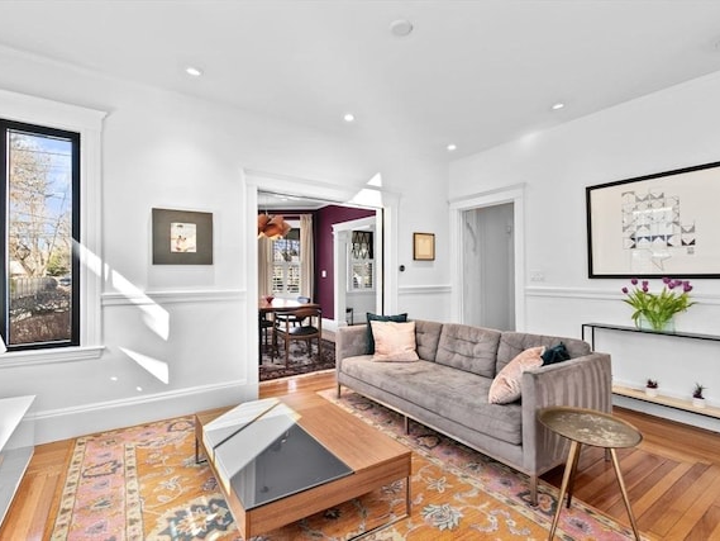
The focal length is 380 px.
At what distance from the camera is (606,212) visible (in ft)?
12.1

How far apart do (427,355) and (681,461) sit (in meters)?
1.93

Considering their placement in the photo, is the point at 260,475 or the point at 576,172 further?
the point at 576,172

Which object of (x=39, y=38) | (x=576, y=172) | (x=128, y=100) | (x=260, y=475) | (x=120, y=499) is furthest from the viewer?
(x=576, y=172)

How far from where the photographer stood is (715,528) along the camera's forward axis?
1.85 m

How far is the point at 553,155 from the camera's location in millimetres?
4132

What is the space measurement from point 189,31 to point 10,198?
1.79 meters

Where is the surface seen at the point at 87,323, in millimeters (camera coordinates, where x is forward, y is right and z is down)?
(3061, -2140, 419)

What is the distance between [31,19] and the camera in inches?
97.9

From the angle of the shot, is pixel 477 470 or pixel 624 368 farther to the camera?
pixel 624 368

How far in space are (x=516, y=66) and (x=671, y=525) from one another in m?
3.08

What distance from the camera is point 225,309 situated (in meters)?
3.70

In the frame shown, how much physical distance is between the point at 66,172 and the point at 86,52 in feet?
2.98

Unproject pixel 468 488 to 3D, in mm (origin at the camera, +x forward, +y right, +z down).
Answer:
(2217, 638, 1271)

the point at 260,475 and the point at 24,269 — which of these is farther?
the point at 24,269

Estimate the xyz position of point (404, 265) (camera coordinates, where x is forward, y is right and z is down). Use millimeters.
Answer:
(5007, 588, -66)

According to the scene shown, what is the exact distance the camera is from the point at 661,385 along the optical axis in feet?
10.9

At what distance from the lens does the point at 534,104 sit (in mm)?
3604

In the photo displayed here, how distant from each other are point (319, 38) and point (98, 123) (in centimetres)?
192

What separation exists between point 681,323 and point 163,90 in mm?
4901

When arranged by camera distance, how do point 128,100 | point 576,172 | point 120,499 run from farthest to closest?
point 576,172
point 128,100
point 120,499

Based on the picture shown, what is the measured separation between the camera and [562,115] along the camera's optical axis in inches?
151

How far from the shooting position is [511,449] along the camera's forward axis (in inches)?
86.0
